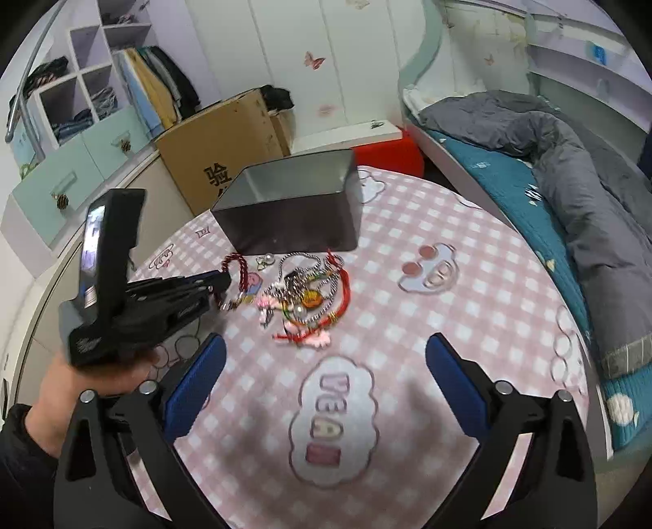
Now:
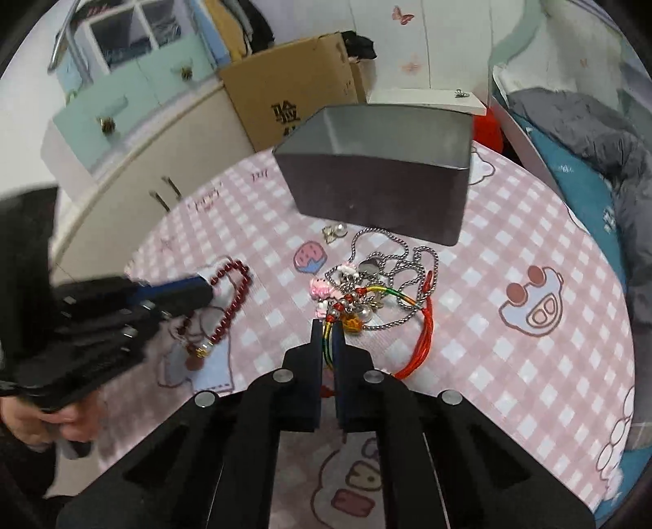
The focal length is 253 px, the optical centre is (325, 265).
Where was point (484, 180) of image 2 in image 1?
[378, 195]
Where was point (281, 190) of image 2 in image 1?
[222, 240]
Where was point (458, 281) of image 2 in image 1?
[361, 272]
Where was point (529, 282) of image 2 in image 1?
[421, 258]
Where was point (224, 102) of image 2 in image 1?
[161, 171]
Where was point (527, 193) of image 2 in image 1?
[414, 194]
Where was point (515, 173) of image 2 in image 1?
[404, 182]
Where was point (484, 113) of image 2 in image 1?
[400, 136]
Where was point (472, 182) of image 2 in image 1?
[366, 200]
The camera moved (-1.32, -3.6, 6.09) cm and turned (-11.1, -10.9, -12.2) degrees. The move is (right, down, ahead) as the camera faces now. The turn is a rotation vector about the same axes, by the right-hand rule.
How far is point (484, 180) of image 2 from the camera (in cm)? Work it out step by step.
Match in image 1: (378, 195)
Lens distortion: too large to triangulate
Estimated depth ≈ 19.6 cm
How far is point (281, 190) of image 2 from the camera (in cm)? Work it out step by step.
Match in image 1: (222, 240)
Lens distortion: too large to triangulate
Estimated depth ≈ 26.0 cm
